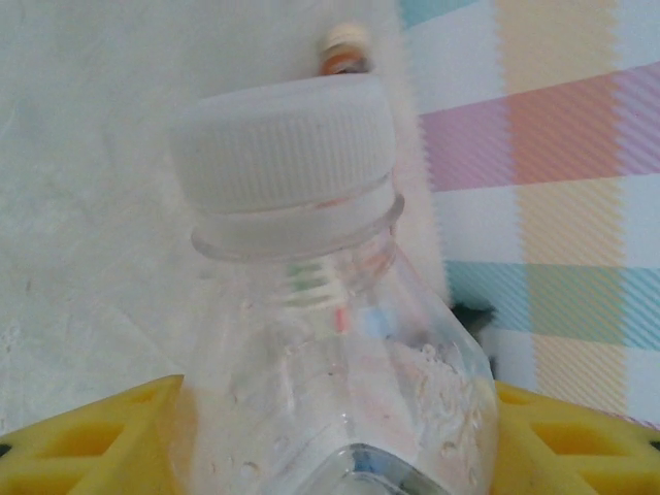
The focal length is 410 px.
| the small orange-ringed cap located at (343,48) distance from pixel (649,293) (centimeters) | 35 |
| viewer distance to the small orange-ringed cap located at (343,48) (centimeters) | 29 |
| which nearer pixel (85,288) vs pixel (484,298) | pixel (85,288) |
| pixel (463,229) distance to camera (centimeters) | 46 |
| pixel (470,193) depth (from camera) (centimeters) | 44 |
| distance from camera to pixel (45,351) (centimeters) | 18 |
